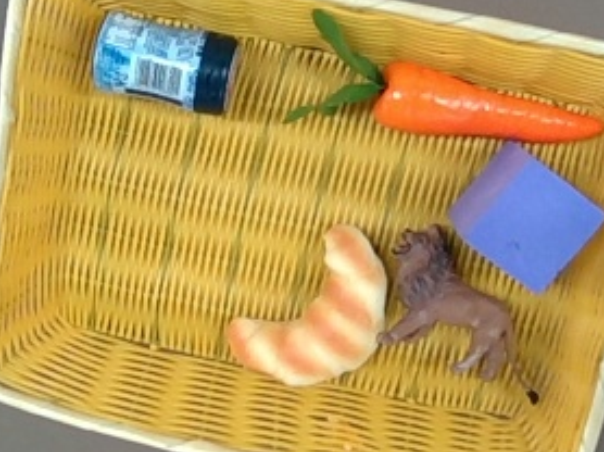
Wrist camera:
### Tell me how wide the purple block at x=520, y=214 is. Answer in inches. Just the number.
2.6

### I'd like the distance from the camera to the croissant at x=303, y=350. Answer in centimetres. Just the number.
45.9

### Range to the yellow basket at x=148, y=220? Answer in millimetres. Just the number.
491

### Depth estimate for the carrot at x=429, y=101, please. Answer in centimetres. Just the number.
43.8

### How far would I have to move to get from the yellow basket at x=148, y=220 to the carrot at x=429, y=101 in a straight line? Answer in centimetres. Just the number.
17.7

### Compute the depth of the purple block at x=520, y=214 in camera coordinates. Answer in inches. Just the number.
17.0

